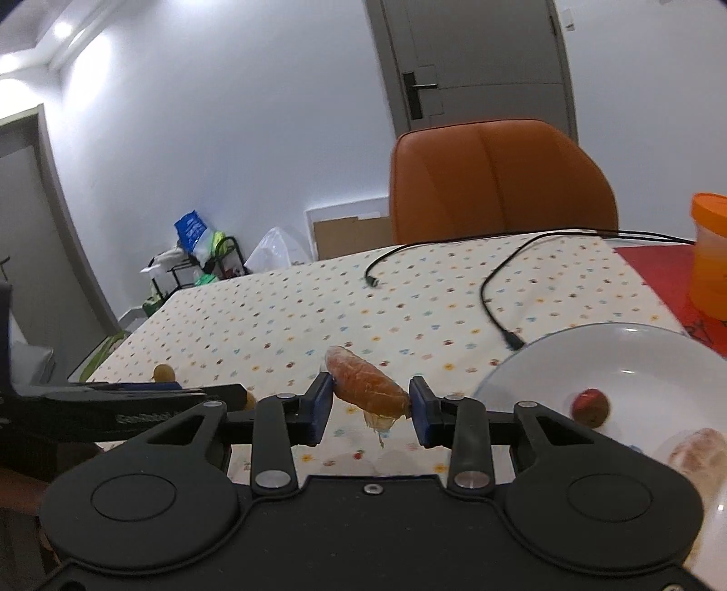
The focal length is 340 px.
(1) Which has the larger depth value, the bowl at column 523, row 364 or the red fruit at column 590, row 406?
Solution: bowl
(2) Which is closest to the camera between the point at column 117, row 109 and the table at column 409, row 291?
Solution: table at column 409, row 291
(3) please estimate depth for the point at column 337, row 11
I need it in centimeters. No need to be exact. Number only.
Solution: 115
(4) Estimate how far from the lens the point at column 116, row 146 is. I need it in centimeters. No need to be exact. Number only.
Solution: 159
